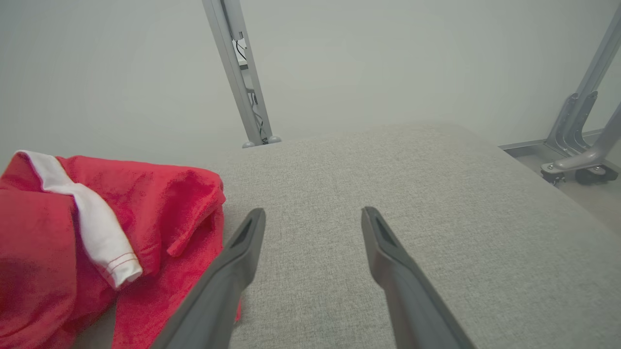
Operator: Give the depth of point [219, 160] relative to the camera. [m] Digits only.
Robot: 0.376
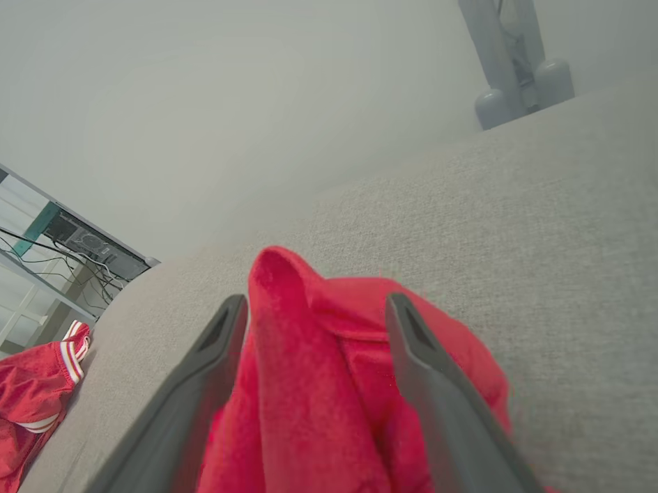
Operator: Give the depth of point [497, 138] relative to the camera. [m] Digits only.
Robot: 0.250
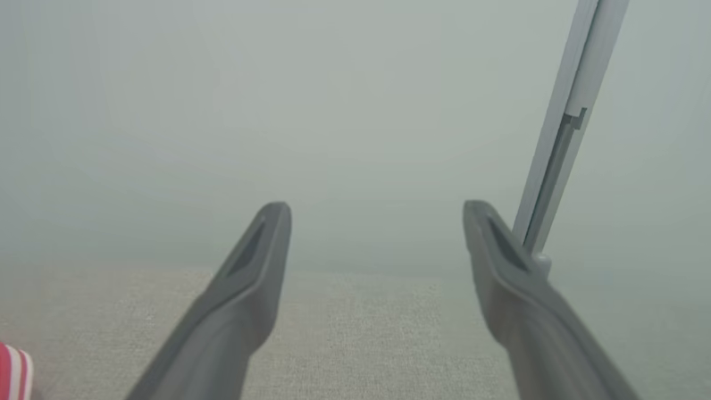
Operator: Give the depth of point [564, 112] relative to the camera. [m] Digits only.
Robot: 0.651
